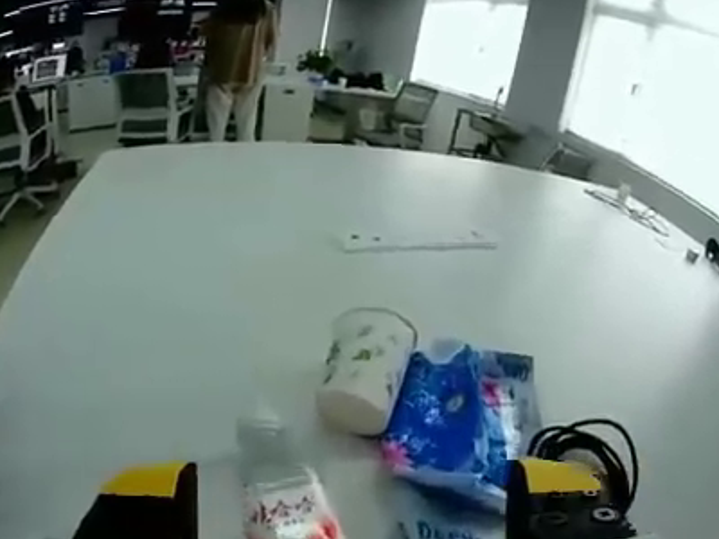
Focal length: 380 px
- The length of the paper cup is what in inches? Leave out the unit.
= 3.7
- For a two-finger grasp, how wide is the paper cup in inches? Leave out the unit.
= 2.1
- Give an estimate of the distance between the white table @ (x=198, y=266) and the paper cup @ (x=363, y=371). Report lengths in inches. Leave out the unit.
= 10.5
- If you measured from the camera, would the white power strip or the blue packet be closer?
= blue packet
